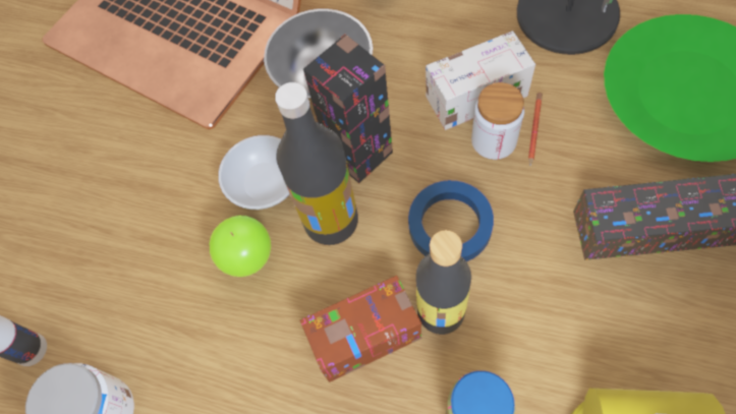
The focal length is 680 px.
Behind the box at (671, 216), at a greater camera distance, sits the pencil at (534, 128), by 13 cm.
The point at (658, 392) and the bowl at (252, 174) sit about 58 cm from each other.
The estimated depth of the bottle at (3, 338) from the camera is 79 cm.
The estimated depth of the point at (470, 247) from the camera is 86 cm.
